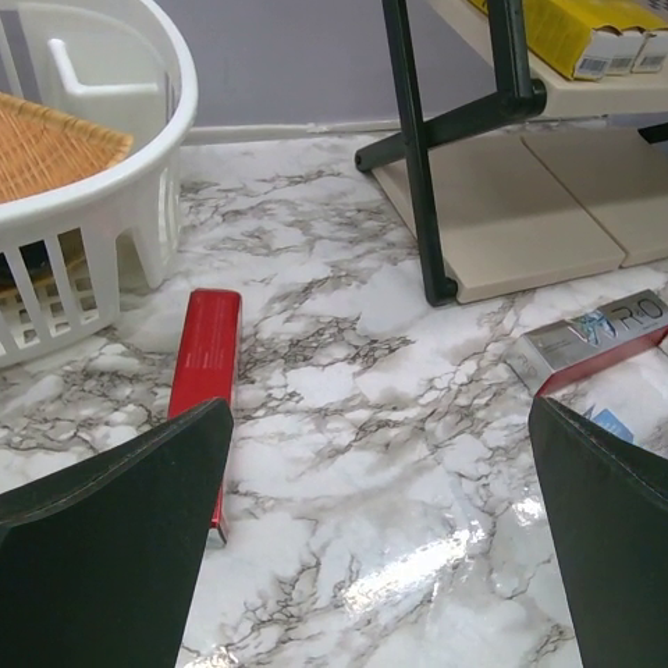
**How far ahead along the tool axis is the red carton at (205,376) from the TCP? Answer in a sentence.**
Moving straight along its axis, the tool tip reaches the level of the red carton at (205,376) after 146mm.

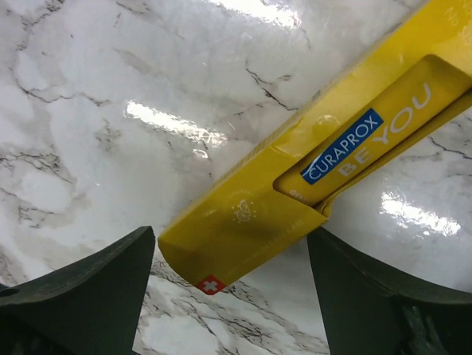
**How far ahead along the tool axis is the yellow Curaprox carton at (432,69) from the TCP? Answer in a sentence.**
Moving straight along its axis, the tool tip reaches the level of the yellow Curaprox carton at (432,69) after 6mm.

